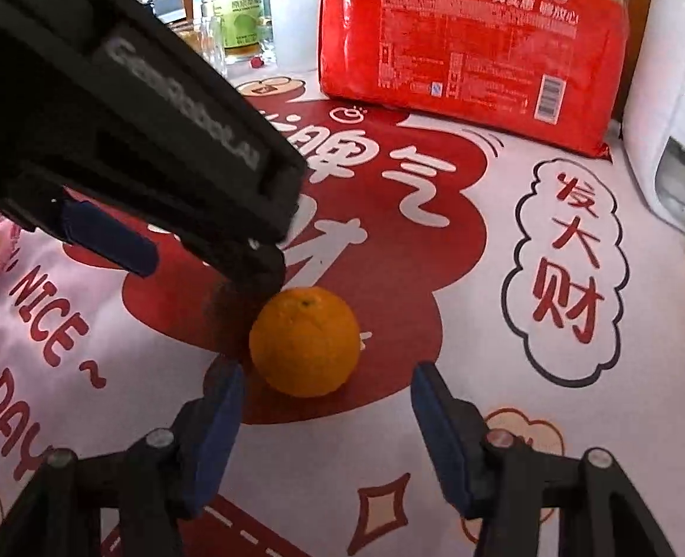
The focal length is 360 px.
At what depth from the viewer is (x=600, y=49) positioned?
19.4 centimetres

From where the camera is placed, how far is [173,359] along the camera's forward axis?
0.476 feet

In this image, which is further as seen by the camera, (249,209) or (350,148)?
(350,148)

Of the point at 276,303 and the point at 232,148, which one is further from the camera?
the point at 276,303

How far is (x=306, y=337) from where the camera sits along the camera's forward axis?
0.115 m

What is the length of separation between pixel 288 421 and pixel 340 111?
27.3 cm

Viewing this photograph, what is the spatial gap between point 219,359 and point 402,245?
109 millimetres

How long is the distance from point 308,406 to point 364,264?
7.8 cm

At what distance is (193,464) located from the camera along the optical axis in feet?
0.215

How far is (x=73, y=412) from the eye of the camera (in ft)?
0.403

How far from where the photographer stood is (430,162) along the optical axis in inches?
9.72

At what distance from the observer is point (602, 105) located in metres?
0.228

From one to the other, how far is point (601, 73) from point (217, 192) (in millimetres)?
323

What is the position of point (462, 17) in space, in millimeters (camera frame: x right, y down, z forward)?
(98, -207, 221)

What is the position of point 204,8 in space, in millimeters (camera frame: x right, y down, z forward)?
(-212, -423, 418)

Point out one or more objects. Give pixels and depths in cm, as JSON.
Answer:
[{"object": "orange", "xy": [305, 339], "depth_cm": 11.5}]

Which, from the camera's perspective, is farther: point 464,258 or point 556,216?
point 556,216

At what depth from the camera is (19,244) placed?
0.647 ft
